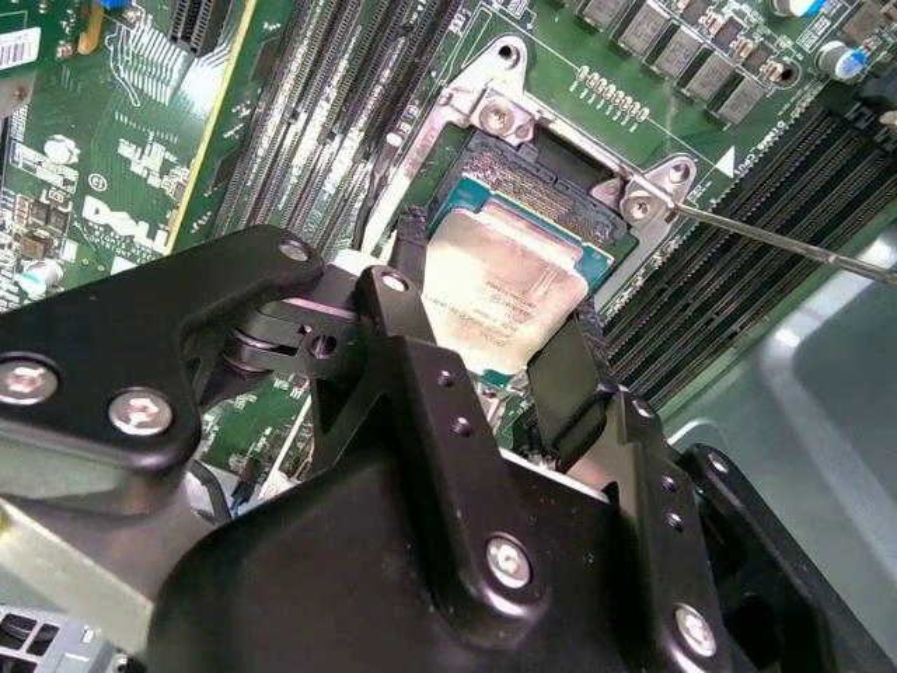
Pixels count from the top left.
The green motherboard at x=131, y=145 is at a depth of 15 cm.
